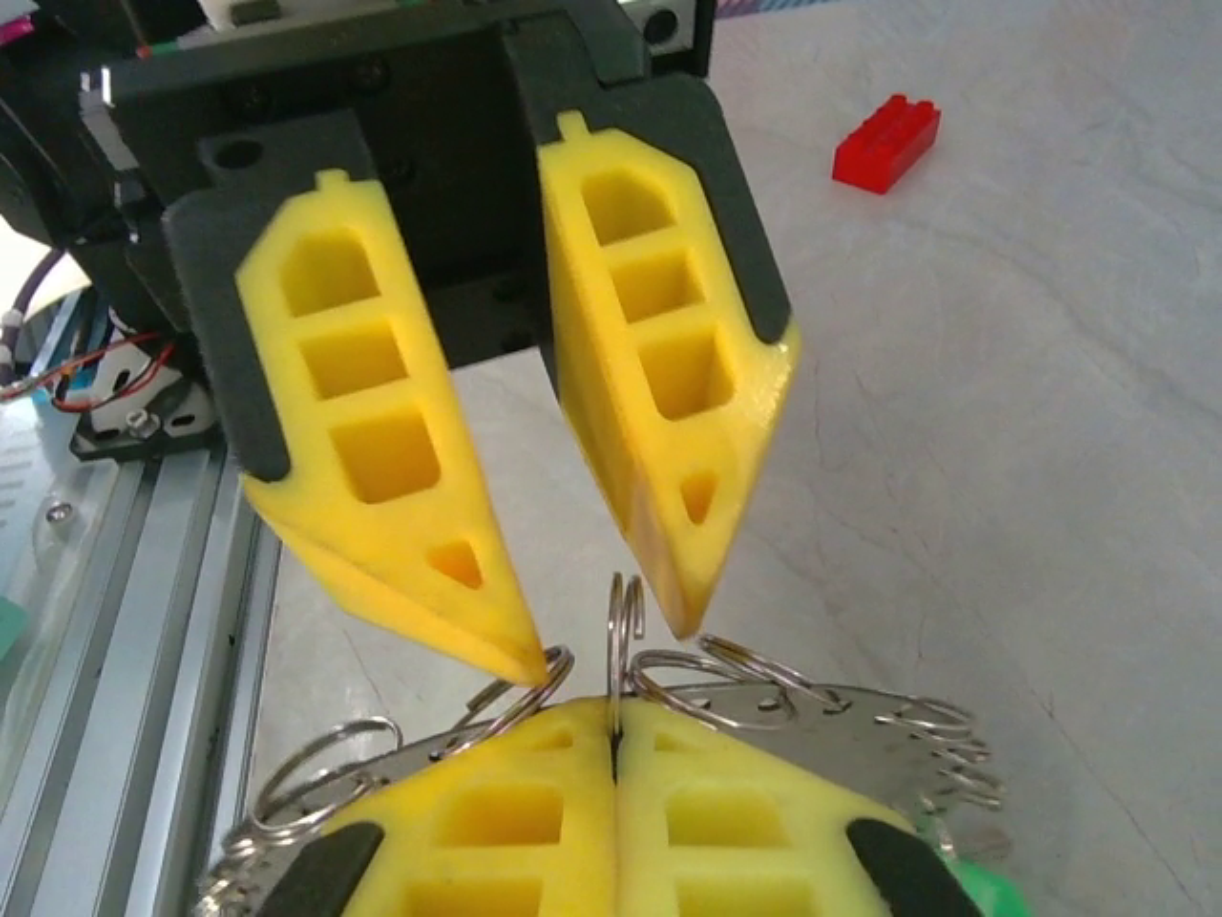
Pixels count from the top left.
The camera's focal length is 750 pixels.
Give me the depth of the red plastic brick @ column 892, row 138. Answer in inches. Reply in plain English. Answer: The range from the camera to the red plastic brick @ column 892, row 138 is 15.8 in.
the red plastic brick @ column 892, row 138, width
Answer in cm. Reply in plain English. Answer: A grasp on the red plastic brick @ column 892, row 138 requires a jaw opening of about 3.4 cm.
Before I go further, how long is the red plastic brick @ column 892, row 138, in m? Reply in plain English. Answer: The physical length of the red plastic brick @ column 892, row 138 comes to roughly 0.066 m.
